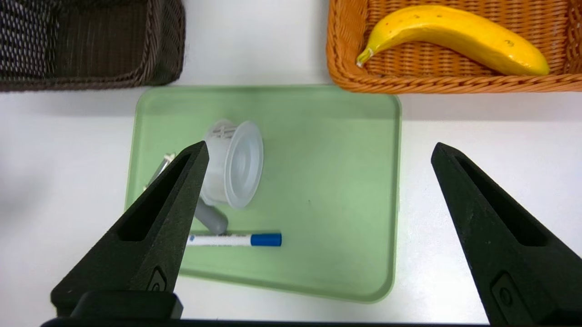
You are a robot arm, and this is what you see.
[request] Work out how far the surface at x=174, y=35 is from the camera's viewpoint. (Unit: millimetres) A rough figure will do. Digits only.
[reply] 419
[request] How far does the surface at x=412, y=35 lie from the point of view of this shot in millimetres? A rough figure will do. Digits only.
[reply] 347
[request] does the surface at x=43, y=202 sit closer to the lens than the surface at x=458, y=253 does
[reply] no
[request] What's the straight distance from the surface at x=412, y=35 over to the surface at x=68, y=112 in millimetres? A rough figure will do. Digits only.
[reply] 544
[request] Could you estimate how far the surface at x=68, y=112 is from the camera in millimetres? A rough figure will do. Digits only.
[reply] 493
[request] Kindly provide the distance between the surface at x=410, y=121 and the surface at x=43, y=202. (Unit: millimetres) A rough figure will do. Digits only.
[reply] 586
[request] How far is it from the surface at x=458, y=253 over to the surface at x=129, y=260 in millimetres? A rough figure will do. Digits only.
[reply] 368
